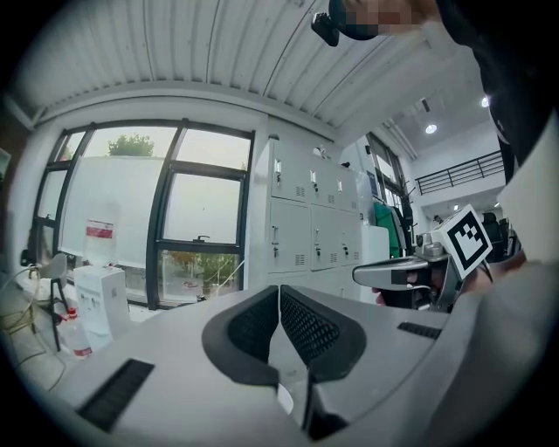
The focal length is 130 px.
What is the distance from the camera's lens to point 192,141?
55.70 inches

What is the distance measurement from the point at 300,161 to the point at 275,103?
1248mm

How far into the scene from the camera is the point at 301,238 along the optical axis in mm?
861

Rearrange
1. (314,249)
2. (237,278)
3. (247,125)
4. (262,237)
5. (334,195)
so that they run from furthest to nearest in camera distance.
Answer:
(247,125) > (237,278) > (334,195) > (314,249) > (262,237)

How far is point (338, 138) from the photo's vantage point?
1.883m

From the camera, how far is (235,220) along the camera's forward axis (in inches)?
57.77

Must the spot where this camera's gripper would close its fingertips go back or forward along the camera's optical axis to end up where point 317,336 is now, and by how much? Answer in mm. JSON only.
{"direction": "back", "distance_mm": 50}

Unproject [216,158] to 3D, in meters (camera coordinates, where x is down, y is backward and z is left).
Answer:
(-0.800, -1.509, 0.806)

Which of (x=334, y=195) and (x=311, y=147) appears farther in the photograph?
(x=311, y=147)

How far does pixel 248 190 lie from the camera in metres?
1.524

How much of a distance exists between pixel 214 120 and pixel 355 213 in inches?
81.63

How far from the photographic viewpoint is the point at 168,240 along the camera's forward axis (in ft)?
3.695

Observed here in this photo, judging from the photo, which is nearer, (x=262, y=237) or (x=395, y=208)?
(x=262, y=237)

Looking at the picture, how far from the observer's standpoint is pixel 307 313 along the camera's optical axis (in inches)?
2.70

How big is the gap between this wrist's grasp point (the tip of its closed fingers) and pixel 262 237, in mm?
695

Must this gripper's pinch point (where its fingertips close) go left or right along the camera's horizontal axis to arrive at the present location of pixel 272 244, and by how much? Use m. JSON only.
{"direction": "left", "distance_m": 0.045}

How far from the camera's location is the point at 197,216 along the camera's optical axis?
4.293 ft

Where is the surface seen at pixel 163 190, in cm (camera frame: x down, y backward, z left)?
(-32.5, -114.5, 124.7)

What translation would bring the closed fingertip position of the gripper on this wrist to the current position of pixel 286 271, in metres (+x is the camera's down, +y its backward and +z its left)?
(0.264, -0.674, -0.040)

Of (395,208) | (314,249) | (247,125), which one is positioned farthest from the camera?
(395,208)

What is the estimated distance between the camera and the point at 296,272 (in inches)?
31.83

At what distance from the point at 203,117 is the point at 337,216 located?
2.039 metres

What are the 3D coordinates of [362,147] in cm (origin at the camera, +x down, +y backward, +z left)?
(-165.8, -245.3, -187.8)

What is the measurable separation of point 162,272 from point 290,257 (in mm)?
1411

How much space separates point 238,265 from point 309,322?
1.539 metres

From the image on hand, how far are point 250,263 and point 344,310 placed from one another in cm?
106.1
